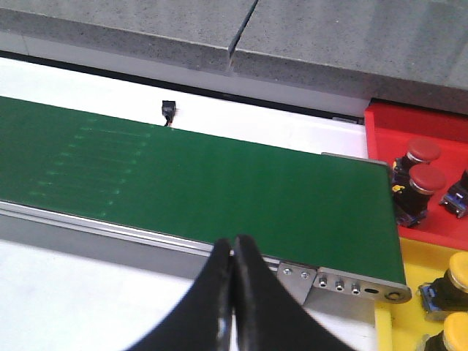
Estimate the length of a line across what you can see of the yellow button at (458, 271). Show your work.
Physical size ≈ 3.0 cm
Endpoints: (458, 252), (458, 287)
Size in pixels = 287 - 252 = 35 px
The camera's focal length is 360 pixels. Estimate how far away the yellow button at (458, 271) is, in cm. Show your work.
Depth = focal length × physical size / size in pixels = 360 × 3.0 / 35 = 30.9 cm
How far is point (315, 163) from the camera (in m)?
0.41
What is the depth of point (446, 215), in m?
0.45
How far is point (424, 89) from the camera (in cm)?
51.1
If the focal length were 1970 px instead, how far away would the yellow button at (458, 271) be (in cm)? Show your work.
Depth = focal length × physical size / size in pixels = 1970 × 3.0 / 35 = 168.9 cm
